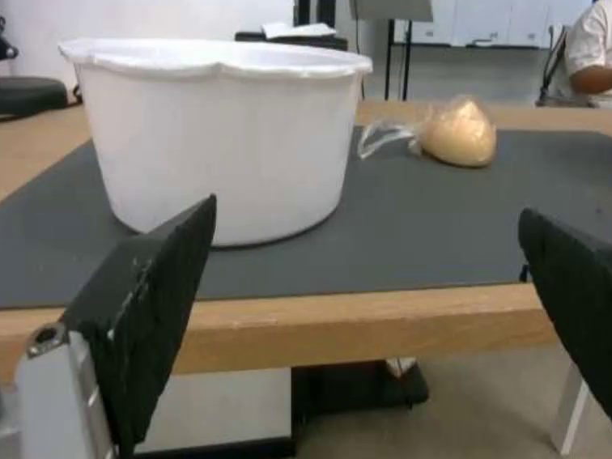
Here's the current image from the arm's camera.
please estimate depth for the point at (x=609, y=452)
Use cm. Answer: The camera is 112.2 cm from the point at (x=609, y=452).
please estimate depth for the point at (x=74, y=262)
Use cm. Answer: The camera is 26.2 cm from the point at (x=74, y=262).
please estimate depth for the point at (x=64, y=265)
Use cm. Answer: The camera is 26.0 cm from the point at (x=64, y=265).
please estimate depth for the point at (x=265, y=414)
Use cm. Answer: The camera is 108.7 cm from the point at (x=265, y=414).
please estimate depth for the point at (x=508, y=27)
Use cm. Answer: The camera is 279.2 cm from the point at (x=508, y=27).
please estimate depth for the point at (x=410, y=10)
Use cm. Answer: The camera is 178.8 cm from the point at (x=410, y=10).
